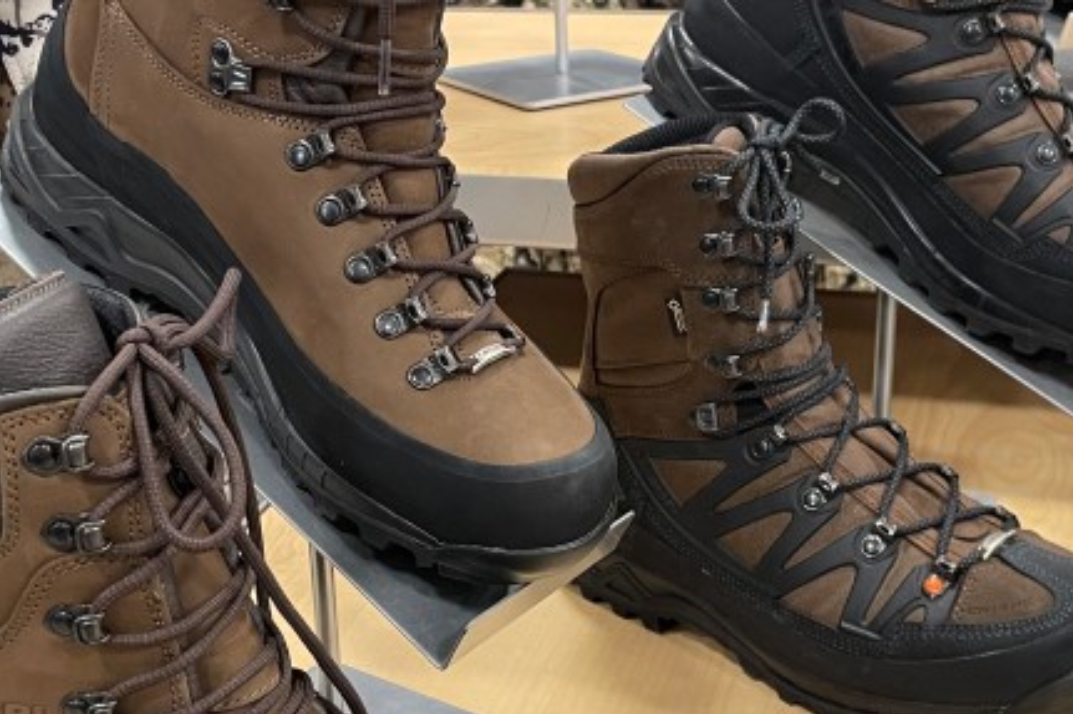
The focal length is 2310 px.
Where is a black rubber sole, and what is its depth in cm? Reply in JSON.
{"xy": [192, 294], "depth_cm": 102.9}
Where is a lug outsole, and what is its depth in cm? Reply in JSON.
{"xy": [835, 712], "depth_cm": 113.1}
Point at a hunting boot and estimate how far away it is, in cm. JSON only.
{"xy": [807, 471], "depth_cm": 111.3}
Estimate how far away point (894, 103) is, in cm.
118.9
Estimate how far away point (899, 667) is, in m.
1.088
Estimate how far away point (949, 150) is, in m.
1.179
